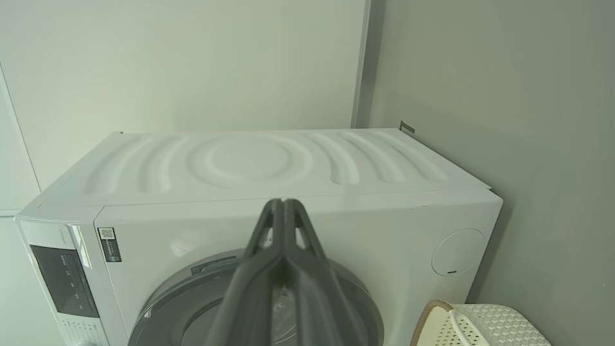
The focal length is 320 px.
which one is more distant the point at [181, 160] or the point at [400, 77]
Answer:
The point at [400, 77]
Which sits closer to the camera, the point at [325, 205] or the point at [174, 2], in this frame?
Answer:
The point at [325, 205]
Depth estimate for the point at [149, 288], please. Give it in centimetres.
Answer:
47.8 centimetres
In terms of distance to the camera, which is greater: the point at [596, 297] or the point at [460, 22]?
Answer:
The point at [460, 22]
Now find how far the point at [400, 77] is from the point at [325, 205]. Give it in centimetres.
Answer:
56.1 centimetres
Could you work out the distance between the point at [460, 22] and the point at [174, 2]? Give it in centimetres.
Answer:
74.5 centimetres
